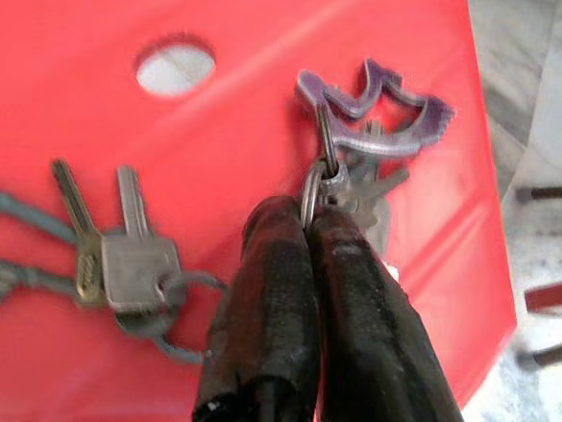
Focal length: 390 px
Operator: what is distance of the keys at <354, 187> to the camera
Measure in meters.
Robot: Close to 0.125 meters.
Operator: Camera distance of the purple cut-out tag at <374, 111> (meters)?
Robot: About 0.133 meters from the camera.
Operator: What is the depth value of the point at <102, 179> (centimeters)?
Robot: About 11.6 centimeters from the camera.
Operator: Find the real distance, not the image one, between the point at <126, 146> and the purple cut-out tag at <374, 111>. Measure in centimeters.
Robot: It's about 8.3 centimeters.
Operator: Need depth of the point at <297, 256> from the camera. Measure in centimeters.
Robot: Estimated at 6.4 centimeters.
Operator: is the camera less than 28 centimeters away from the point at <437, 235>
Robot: Yep.
